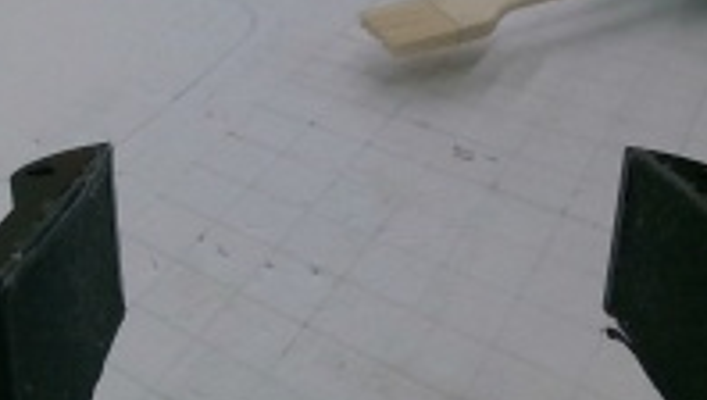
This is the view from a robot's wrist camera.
Q1. How far apart are the surface at [555, 58] and the surface at [601, 191] in real space, point to point?
A1. 7.9 centimeters

Q2. Estimate the distance that separates the spatula at [440, 16] and the surface at [408, 91].
A2. 4.0 centimeters

Q3. how far is the surface at [244, 216] from the surface at [640, 80] in real life
A3. 16.4 centimeters

Q4. What is the distance between the surface at [558, 237] and the surface at [680, 308], measured point to point?
A4. 15.3 centimeters

Q5. Is the surface at [601, 191] nearer the camera than the spatula at [440, 16], or is it the reverse?
A5. the surface at [601, 191]

Q6. How much distance separates the camera from the surface at [680, 308]?
A6. 9.4 centimeters

